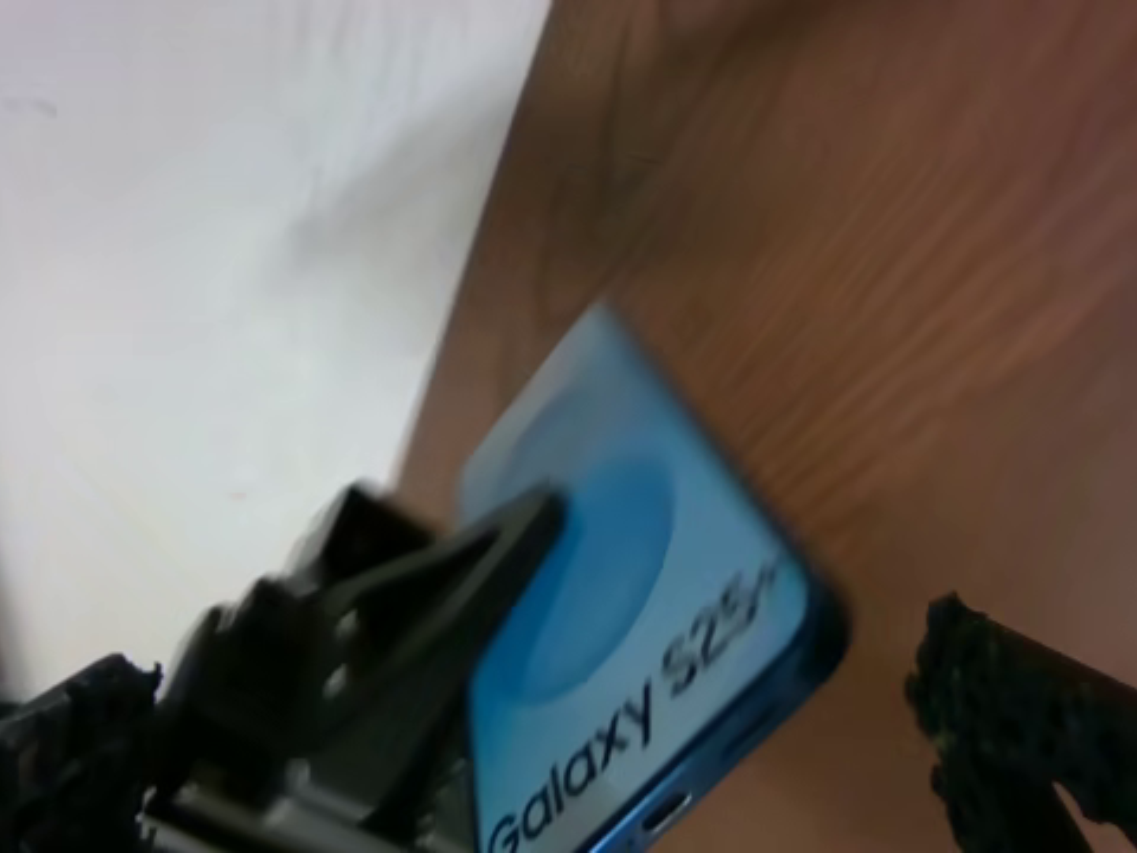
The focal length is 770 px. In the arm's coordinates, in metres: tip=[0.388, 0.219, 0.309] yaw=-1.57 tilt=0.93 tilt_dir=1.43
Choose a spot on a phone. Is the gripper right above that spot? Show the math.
Phone: pixel (671, 638)
Going straight down, the gripper lands at: (696, 612)
Gap right in the picture ~ -0.003 m
Gap up in the picture ~ -0.006 m
Picture right, in the arm's axes = (cos(yaw), sin(yaw)) = (cos(-1.57), sin(-1.57)) = (0.001, -1.000)
Picture up, in the arm's axes = (-sin(yaw), cos(yaw)) = (1.000, 0.001)
Move = gap right * picture right + gap up * picture up = -0.003 * (0.001, -1.000) + (-0.006) * (1.000, 0.001) = (-0.006, 0.003) m
New position = tip + move = (0.388, 0.219) + (-0.006, 0.003) = (0.382, 0.222) m
Distance to move = sqrt((-0.006)**2 + 0.003**2) = 0.007 m
Lined up (within 0.02 m)? 0.007 < 0.02, so yes
